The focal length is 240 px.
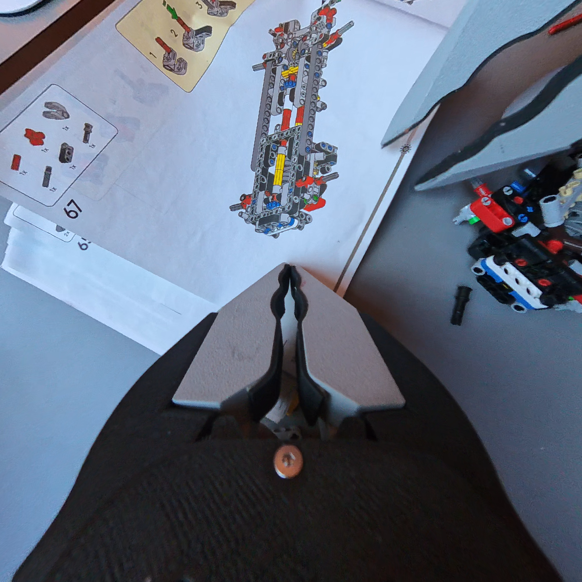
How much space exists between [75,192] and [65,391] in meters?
0.11

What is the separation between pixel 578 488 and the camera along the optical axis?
0.14m

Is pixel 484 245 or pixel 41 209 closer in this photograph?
pixel 41 209

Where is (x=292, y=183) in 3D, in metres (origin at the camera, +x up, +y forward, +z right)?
(0.069, 0.158, 0.001)

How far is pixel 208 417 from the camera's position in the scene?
61 millimetres

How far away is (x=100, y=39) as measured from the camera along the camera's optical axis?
0.446 feet

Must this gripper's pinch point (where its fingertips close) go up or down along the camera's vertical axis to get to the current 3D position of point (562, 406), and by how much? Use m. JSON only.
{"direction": "down", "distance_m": 0.084}

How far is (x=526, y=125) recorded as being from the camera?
10.6 centimetres

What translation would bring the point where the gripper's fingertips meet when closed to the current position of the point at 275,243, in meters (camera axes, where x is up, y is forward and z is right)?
(0.015, 0.002, -0.010)

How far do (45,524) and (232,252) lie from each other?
0.559 ft

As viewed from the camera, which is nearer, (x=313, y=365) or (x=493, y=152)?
(x=313, y=365)

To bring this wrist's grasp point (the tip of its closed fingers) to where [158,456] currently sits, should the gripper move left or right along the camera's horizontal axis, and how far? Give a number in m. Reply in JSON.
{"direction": "left", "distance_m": 0.029}

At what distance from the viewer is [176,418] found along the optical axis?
0.201 ft

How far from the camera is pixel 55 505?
0.13 m

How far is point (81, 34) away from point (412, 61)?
24.4 centimetres

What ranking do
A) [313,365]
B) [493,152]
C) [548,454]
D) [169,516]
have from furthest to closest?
[548,454] > [493,152] > [313,365] > [169,516]

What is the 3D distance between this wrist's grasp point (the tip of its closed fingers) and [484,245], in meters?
0.12

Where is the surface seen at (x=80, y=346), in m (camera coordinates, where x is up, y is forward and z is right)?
(-0.032, 0.141, -0.121)

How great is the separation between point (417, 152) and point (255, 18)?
143 millimetres

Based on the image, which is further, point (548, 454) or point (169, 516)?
point (548, 454)

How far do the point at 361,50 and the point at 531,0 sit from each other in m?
0.11

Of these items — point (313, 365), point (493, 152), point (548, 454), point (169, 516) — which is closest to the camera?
point (169, 516)

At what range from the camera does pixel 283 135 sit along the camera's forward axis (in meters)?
0.16

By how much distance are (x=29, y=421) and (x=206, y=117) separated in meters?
0.20

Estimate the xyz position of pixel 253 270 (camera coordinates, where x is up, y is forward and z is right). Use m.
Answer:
(0.012, 0.151, -0.023)

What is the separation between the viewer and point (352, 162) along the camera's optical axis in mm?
160

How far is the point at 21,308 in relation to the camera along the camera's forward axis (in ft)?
0.47
